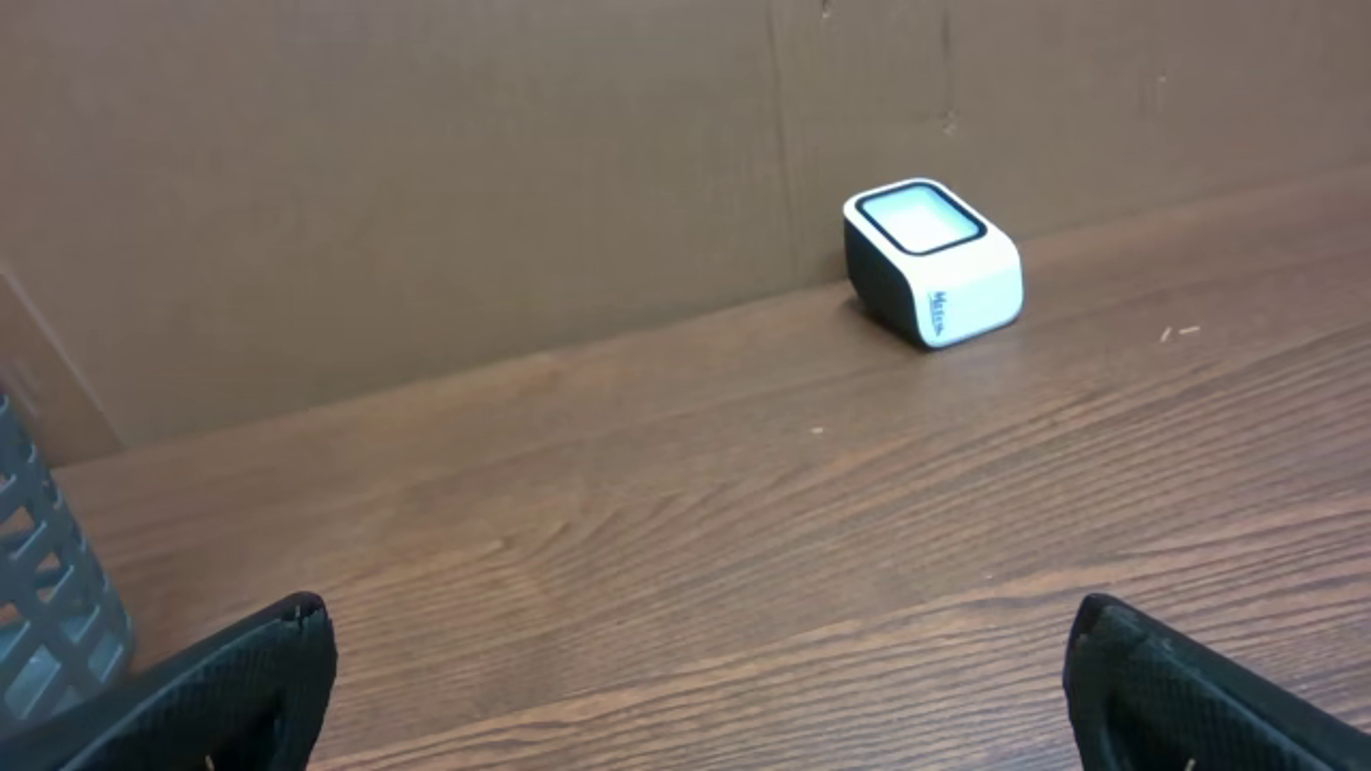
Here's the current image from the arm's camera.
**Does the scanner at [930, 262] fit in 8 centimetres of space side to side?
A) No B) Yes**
A

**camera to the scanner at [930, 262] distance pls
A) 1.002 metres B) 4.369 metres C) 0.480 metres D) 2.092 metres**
C

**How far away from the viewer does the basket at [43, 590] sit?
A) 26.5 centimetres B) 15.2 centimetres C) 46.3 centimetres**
A

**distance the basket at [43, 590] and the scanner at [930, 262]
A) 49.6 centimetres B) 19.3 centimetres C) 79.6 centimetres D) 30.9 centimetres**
A

